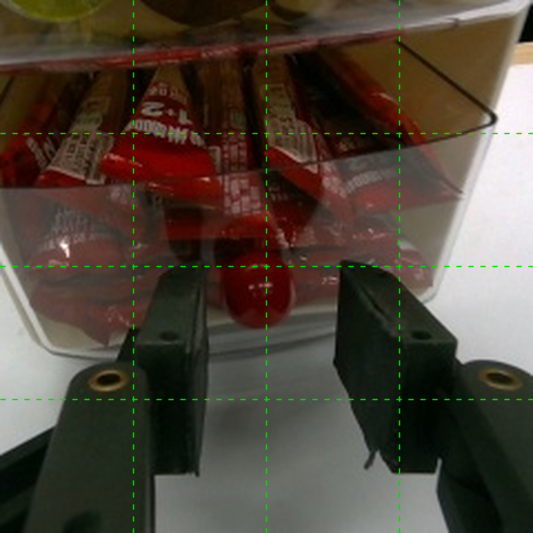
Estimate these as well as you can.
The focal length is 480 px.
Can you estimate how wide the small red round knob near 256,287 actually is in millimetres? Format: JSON {"value_mm": 13}
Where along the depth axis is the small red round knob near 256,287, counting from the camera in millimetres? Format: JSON {"value_mm": 89}
